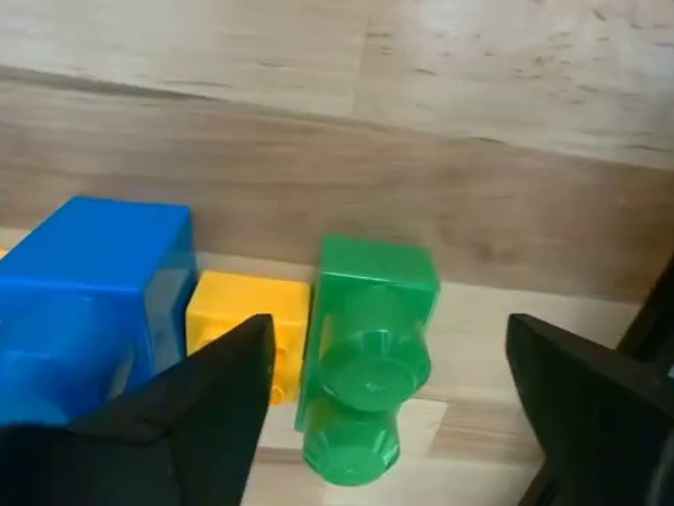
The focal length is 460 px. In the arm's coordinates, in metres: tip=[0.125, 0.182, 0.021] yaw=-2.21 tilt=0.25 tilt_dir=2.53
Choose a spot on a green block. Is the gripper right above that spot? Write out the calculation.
Green block: at (365, 371)
Spot straight below the gripper: (398, 331)
Gap right in the picture: about -0.008 m
Gap up in the picture: about -0.007 m
Picture right, in the arm's axes = (cos(yaw), sin(yaw)) = (cos(-2.21), sin(-2.21)) = (-0.597, -0.803)
Picture up, in the arm's axes = (-sin(yaw), cos(yaw)) = (0.803, -0.597)
Move = gap right * picture right + gap up * picture up = -0.008 * (-0.597, -0.803) + (-0.007) * (0.803, -0.597) = (-0.001, 0.011) m
Target = tip + move = (0.125, 0.182) + (-0.001, 0.011) = (0.124, 0.193) m
Distance to move = sqrt((-0.001)^2 + 0.011^2) = 0.011 m
Lined up (within 0.02 m)? 0.011 < 0.02, so yes
